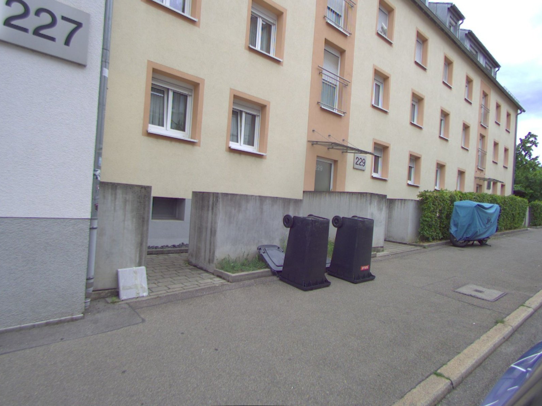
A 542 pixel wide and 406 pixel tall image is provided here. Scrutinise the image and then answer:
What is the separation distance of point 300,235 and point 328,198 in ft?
12.9

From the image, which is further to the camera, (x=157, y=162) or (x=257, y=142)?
(x=257, y=142)

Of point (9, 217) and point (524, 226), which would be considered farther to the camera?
point (524, 226)

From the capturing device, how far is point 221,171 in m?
8.14

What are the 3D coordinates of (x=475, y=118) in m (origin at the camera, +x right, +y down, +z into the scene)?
(11.87, -4.74, 20.32)

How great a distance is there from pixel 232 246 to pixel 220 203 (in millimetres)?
731

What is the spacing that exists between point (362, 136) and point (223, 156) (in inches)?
243

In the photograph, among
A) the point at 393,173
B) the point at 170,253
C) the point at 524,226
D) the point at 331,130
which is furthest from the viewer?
the point at 524,226

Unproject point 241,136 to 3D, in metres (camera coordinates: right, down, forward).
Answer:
(-0.79, -1.69, 8.85)

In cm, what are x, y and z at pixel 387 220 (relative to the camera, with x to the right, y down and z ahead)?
(285, 41, 850)

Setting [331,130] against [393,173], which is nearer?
[331,130]

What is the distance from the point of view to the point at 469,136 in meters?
20.2

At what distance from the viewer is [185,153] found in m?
7.43

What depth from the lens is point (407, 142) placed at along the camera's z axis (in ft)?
48.0

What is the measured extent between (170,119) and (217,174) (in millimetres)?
1634

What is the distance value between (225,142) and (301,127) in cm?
280

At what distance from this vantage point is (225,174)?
821cm

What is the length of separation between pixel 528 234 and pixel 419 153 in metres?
5.69

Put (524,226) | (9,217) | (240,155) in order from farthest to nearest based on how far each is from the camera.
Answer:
(524,226), (240,155), (9,217)

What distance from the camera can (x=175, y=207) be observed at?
764 cm

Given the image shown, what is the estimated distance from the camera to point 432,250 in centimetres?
918

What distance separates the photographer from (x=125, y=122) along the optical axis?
649cm

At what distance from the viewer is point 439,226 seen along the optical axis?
1062 cm
